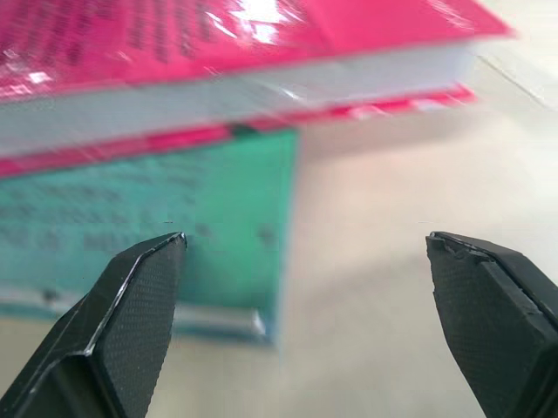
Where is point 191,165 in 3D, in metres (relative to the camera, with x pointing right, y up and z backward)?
(-0.030, 0.016, -0.124)

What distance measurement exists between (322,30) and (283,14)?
0.74 inches

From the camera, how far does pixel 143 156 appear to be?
0.13 m

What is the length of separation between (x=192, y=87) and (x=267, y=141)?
0.03 metres

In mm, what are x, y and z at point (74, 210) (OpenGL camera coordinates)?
(-67, 0, -113)

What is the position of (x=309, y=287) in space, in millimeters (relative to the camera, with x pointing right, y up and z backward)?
(11, -26, -113)

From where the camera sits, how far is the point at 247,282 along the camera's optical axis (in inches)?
3.89

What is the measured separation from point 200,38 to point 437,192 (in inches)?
4.28

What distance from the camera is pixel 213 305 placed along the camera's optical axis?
95mm

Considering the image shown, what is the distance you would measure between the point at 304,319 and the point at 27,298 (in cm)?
8.1

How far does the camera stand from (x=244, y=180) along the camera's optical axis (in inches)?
4.74

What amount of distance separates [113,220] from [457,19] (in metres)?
0.15

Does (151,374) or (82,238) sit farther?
(82,238)

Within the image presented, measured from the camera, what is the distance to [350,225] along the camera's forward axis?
128 mm

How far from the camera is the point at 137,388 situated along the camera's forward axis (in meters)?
0.07

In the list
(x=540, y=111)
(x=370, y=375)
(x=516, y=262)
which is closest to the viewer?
(x=516, y=262)

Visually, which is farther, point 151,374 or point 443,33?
point 443,33

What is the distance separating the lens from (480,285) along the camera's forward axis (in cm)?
7.3

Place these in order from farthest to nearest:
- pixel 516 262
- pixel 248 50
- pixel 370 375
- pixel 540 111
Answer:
1. pixel 540 111
2. pixel 248 50
3. pixel 370 375
4. pixel 516 262

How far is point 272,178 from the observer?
12.1 centimetres

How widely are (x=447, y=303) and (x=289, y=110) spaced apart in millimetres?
88

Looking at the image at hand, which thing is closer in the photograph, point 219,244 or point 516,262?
point 516,262

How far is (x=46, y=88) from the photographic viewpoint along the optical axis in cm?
10.9
